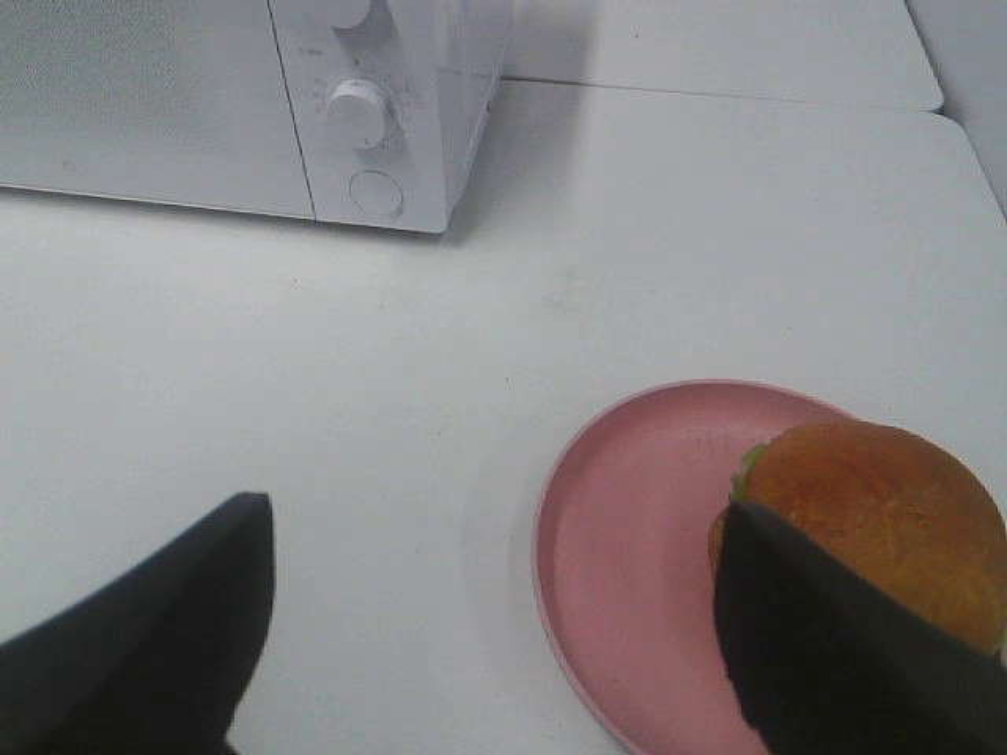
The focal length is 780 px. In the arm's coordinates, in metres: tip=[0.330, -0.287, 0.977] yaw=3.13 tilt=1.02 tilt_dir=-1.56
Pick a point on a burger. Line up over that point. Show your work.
Burger: pixel (881, 510)
Where the gripper would land: below the image
Offset right in the image ≈ 0.127 m
Offset up in the image ≈ 0.069 m
Image right, in the arm's axes = (cos(yaw), sin(yaw)) = (cos(3.13), sin(3.13)) = (-1.000, 0.012)
Image up, in the arm's axes = (-sin(yaw), cos(yaw)) = (-0.012, -1.000)
Move = offset right × image right + offset up × image up = 0.127 × (-1.000, 0.012) + 0.069 × (-0.012, -1.000) = (-0.128, -0.067) m
New position = tip + move = (0.330, -0.287) + (-0.128, -0.067) = (0.202, -0.354) m
Distance to move = √((-0.128)² + (-0.067)²) = 0.144 m
Lined up to begin with (within 0.02 m)? 0.144 ≥ 0.02, so no
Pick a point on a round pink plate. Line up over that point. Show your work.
Round pink plate: pixel (630, 551)
Where the gripper would land: below the image
Offset right in the image ≈ 0.061 m
Offset up in the image ≈ 0.104 m
Image right, in the arm's axes = (cos(yaw), sin(yaw)) = (cos(3.13), sin(3.13)) = (-1.000, 0.012)
Image up, in the arm's axes = (-sin(yaw), cos(yaw)) = (-0.012, -1.000)
Move = offset right × image right + offset up × image up = 0.061 × (-1.000, 0.012) + 0.104 × (-0.012, -1.000) = (-0.062, -0.103) m
New position = tip + move = (0.330, -0.287) + (-0.062, -0.103) = (0.268, -0.390) m
Distance to move = √((-0.062)² + (-0.103)²) = 0.120 m
Lined up to begin with (within 0.02 m)? 0.120 ≥ 0.02, so no
